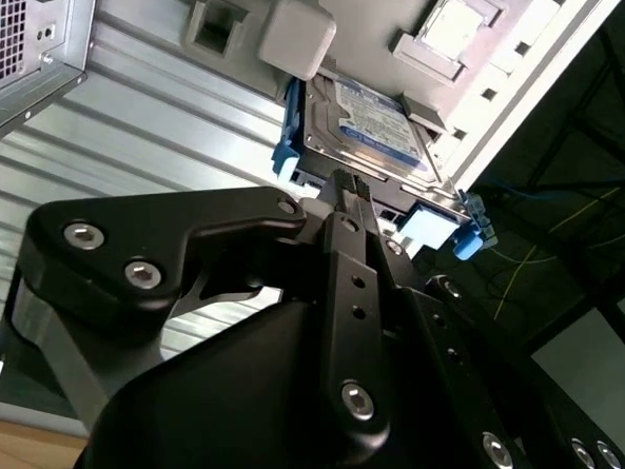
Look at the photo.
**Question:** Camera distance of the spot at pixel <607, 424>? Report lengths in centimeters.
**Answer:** 145.8 cm

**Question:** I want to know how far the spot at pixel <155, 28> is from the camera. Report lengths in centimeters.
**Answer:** 30.9 cm

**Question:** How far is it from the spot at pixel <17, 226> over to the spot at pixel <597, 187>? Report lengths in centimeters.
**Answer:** 117.8 cm

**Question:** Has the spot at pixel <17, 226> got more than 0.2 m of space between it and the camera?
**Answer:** Yes

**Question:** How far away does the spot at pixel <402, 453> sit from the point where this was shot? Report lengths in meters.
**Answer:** 0.069 m

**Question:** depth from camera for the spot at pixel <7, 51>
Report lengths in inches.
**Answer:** 9.6 in

